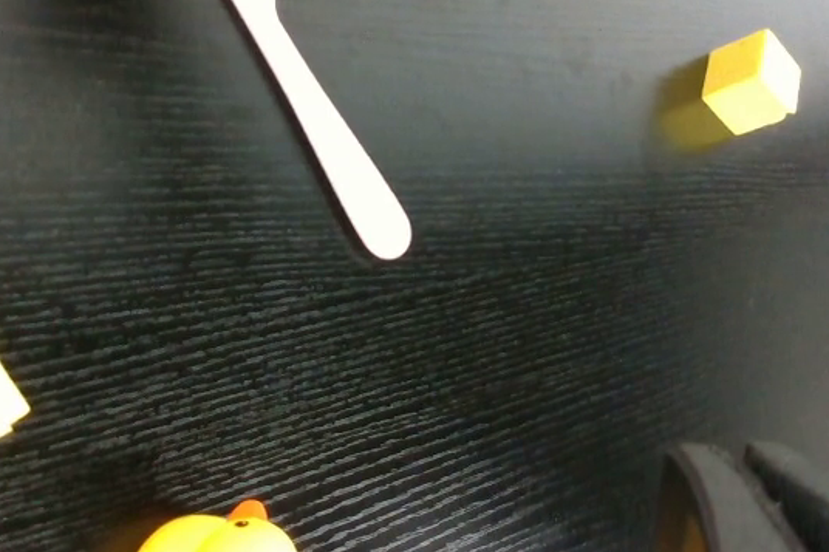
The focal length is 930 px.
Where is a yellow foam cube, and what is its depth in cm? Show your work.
Pixel: (750, 92)
Endpoints: (734, 42), (769, 124)
Span in pixels = √((769 - 734)² + (124 - 42)²) = 89 px
Real span ≈ 5.4 cm
Distance from the camera = focal length × real span / span in pixels = 930 × 5.4 / 89 = 56.4 cm
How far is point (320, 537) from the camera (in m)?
0.313
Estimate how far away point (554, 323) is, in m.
0.416
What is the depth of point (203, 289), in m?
0.311
